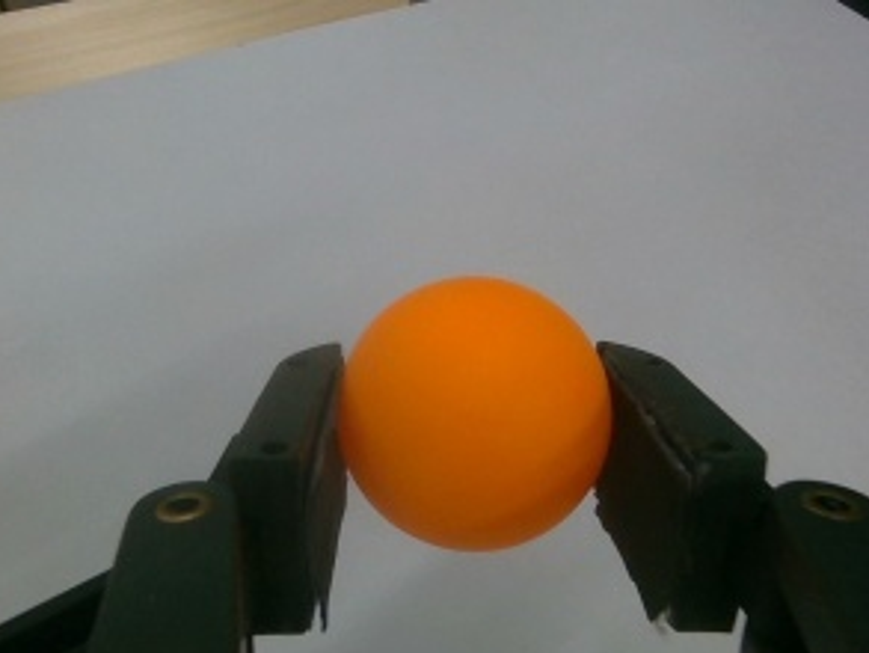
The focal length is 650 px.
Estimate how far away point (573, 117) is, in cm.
32.0
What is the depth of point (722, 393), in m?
0.239
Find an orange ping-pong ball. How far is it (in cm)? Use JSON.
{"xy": [473, 422], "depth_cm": 7.0}
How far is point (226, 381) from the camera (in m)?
0.211
